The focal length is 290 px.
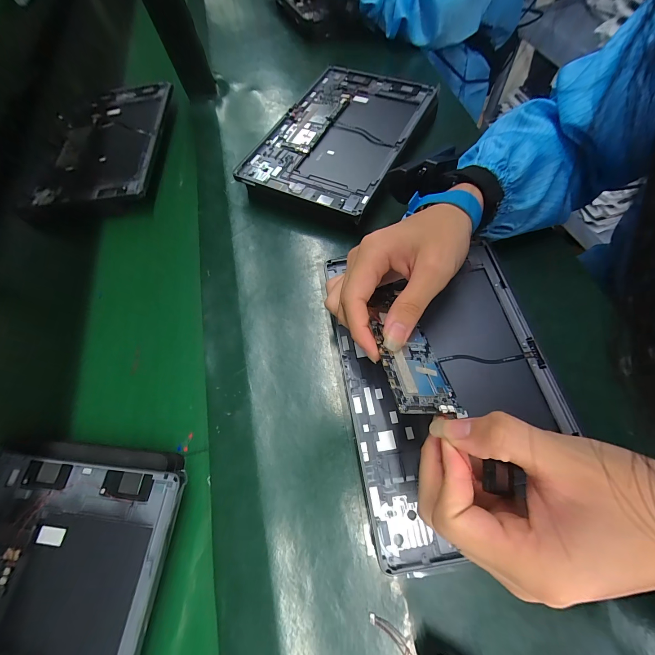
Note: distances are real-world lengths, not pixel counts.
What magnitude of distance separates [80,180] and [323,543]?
0.511m

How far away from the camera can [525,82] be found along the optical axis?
2.847 ft

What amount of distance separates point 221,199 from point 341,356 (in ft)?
0.855

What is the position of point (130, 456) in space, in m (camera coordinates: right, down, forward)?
(-0.154, 0.101, 0.226)

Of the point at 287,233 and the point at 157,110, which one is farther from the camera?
the point at 157,110

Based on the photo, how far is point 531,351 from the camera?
24.6 cm

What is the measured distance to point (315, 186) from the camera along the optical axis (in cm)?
33.2

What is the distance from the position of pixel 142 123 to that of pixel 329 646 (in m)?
0.602

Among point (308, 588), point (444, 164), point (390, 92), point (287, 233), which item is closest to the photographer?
point (308, 588)

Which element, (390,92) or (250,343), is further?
(390,92)

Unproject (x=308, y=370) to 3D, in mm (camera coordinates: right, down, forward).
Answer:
(-17, 40, 267)

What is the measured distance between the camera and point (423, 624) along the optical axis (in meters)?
0.188

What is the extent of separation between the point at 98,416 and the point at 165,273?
15.9 centimetres

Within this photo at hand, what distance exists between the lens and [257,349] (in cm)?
27.8

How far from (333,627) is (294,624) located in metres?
0.025

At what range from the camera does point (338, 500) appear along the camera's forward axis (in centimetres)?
21.8

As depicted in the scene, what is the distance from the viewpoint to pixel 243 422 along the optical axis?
24.6cm

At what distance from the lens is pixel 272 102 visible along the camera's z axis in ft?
1.409

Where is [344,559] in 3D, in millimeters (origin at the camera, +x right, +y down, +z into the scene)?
(12, 162, 203)

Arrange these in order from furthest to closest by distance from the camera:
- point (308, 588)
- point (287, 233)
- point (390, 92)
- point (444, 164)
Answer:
point (390, 92)
point (287, 233)
point (444, 164)
point (308, 588)

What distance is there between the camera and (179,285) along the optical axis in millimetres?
318

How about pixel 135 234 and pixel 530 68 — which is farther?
pixel 530 68

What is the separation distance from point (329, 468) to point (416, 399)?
101 millimetres
